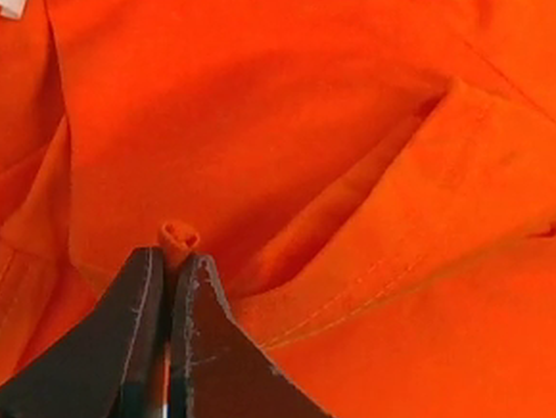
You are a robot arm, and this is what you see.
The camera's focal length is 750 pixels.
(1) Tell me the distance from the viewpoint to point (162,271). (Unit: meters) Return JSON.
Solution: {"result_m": 0.133}
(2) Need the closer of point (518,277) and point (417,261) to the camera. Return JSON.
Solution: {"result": "point (417,261)"}
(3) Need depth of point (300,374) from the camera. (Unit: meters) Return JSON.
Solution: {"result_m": 0.271}
